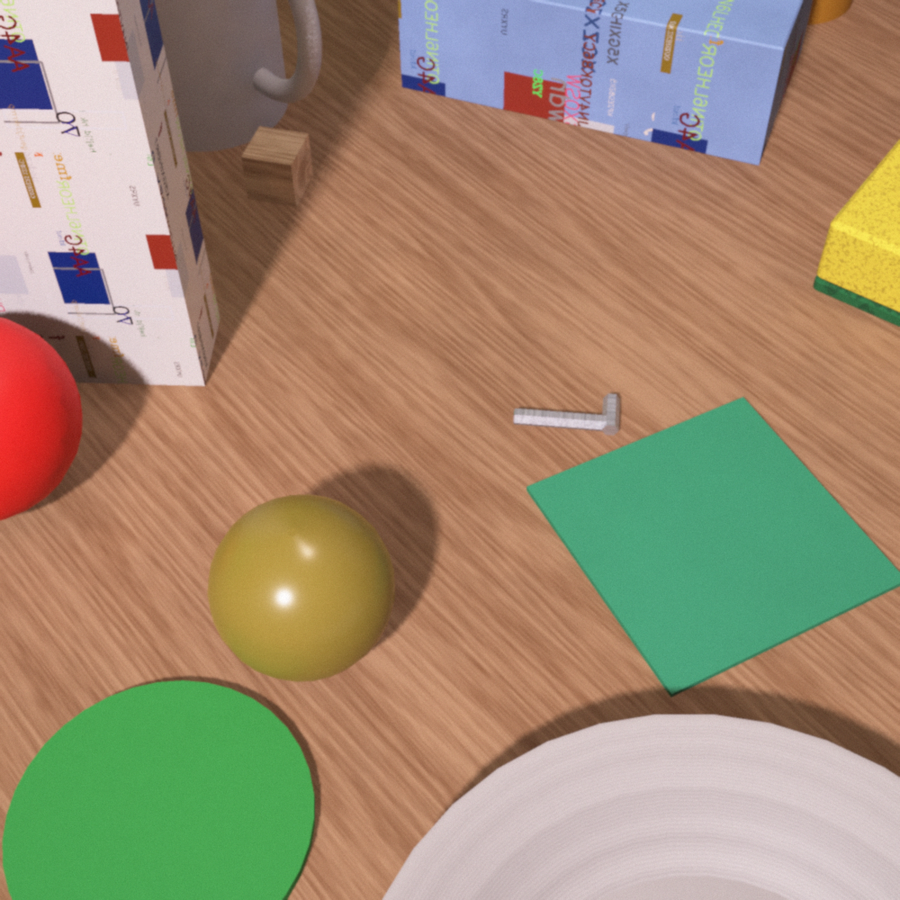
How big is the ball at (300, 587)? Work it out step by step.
Physical size: about 5.5 cm
Edge pixels: (234, 654), (367, 521)
Apparent size = sqrt((367 - 234)^2 + (654 - 521)^2) = 188 px
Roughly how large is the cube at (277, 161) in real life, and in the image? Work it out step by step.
Physical size: about 3.1 cm
Edge pixels: (271, 202), (282, 130)
Apparent size = sqrt((282 - 271)^2 + (202 - 130)^2) = 73 px
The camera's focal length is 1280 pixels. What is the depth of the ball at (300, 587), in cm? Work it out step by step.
Depth = focal length * physical size / apparent size = 1280 * 5.5 / 188 = 37.4 cm
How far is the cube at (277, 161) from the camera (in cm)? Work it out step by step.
Depth = focal length * physical size / apparent size = 1280 * 3.1 / 73 = 54.4 cm
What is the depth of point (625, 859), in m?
0.36
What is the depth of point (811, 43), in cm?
62.5
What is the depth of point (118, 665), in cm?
40.5
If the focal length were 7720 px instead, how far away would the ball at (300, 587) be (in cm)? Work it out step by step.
Depth = focal length * physical size / apparent size = 7720 * 5.5 / 188 = 225.9 cm
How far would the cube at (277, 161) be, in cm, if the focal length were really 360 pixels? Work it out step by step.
Depth = focal length * physical size / apparent size = 360 * 3.1 / 73 = 15.3 cm
